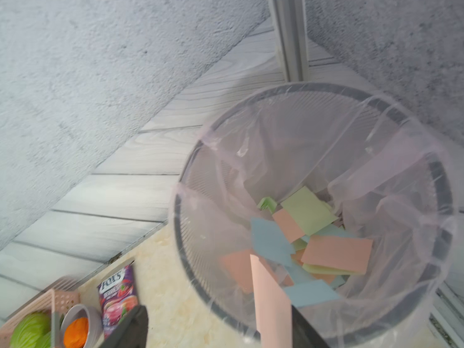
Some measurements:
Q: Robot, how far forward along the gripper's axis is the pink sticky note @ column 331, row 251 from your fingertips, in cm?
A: Approximately 15 cm
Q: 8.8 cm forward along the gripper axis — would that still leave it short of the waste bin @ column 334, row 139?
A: Yes
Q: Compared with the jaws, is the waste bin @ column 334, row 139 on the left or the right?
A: Right
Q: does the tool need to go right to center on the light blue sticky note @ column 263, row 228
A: Yes
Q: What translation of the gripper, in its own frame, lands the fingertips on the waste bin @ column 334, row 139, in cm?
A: 14 cm right, 3 cm up, 17 cm forward
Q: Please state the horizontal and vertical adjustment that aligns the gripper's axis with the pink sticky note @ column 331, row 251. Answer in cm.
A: 16 cm right, 11 cm down
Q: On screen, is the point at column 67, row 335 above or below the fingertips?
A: Below
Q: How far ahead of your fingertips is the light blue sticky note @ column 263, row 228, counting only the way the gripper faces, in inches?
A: Approximately 8 in
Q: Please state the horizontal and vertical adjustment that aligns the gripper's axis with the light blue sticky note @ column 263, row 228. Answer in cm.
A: 8 cm right, 11 cm down
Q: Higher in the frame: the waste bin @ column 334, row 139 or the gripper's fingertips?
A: The waste bin @ column 334, row 139
